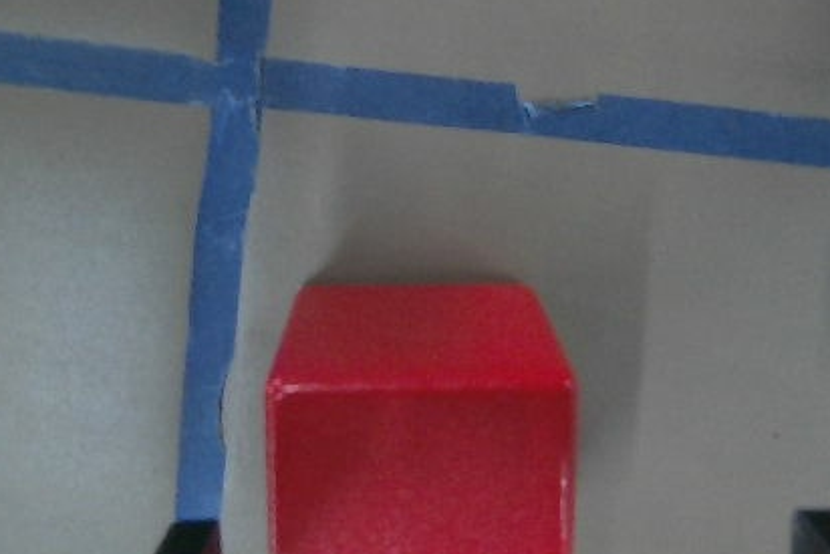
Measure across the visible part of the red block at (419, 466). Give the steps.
Real span ≈ 4.8 cm
Edges: (271, 468), (573, 465)
Span in pixels = sqrt((573 - 271)^2 + (468 - 465)^2) = 302 px
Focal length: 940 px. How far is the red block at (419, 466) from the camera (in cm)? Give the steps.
Distance from the camera = focal length * real span / span in pixels = 940 * 4.8 / 302 = 14.9 cm
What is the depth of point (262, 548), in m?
0.21
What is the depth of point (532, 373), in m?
0.15
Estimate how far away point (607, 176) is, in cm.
19.1
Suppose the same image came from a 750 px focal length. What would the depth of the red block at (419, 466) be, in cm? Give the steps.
Distance from the camera = focal length * real span / span in pixels = 750 * 4.8 / 302 = 11.9 cm
